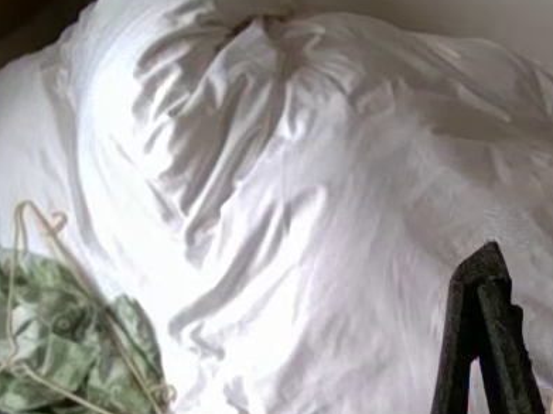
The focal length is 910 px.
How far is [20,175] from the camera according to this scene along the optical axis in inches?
51.69

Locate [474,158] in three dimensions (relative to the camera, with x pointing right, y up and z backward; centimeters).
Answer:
(23.4, 5.8, -107.9)

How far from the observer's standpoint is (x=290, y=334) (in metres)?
1.025

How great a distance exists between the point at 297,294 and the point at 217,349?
0.120 metres

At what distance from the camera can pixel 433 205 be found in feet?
3.403

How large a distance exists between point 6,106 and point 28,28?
369 millimetres

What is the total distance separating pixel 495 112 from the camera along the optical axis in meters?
1.244

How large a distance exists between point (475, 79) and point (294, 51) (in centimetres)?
29.5

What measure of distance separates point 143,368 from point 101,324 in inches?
3.11

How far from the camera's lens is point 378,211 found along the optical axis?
1.026 metres

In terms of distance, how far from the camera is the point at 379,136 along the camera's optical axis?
3.506 ft

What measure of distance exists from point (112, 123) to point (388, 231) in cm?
34.1

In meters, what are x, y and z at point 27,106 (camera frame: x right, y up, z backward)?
(-0.321, 0.129, -1.353)

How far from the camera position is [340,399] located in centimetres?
101.8

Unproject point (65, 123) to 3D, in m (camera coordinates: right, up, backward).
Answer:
(-0.262, 0.103, -1.295)

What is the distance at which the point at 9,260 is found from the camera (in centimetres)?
126.3

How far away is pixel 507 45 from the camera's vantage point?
56.95 inches

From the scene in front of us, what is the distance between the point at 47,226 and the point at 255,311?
1.144ft
